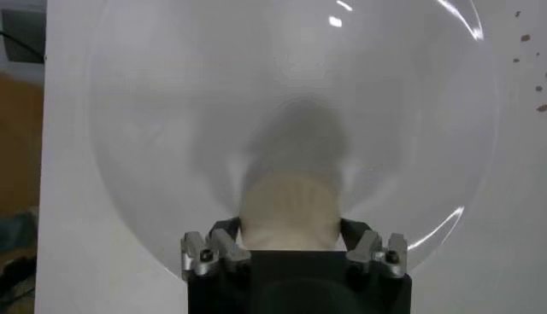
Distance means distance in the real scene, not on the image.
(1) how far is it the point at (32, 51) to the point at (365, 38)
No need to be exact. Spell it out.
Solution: Eighty-nine centimetres.
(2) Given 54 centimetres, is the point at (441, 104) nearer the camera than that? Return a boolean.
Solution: True
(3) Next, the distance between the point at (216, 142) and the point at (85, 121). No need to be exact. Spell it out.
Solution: Eleven centimetres.
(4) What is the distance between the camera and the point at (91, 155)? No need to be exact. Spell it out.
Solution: Twenty-four centimetres.
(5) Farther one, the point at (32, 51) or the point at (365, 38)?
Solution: The point at (32, 51).
